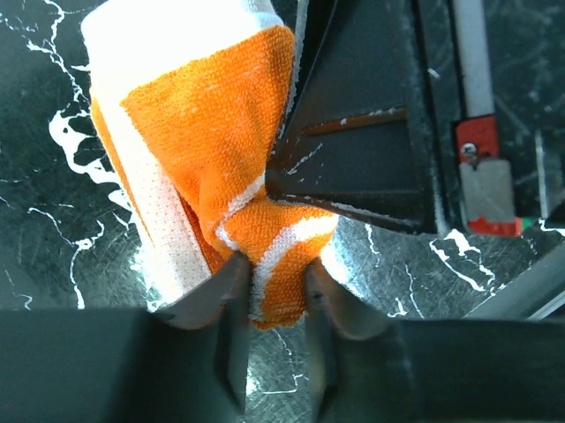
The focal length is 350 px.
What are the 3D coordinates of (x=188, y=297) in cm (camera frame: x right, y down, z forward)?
(-2.5, 2.2, 9.0)

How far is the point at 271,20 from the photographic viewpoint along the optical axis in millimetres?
111

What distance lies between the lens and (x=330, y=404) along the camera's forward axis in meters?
0.066

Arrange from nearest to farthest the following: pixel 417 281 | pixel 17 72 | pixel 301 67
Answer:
1. pixel 301 67
2. pixel 17 72
3. pixel 417 281

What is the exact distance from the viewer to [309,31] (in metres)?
0.085

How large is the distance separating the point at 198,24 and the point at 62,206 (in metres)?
0.108

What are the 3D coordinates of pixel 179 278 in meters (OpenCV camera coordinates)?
(-0.043, 0.027, 0.142)

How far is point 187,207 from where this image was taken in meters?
0.137

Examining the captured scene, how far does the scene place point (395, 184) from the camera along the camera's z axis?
75mm

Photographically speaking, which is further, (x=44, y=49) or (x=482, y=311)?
(x=482, y=311)

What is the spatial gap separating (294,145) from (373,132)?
1.37 inches

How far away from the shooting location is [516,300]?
0.644ft

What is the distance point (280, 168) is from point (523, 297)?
0.570 feet

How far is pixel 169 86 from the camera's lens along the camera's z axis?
0.348 ft

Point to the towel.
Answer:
[203,133]

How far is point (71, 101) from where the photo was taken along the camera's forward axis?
0.154 meters

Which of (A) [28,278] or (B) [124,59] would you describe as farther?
(A) [28,278]
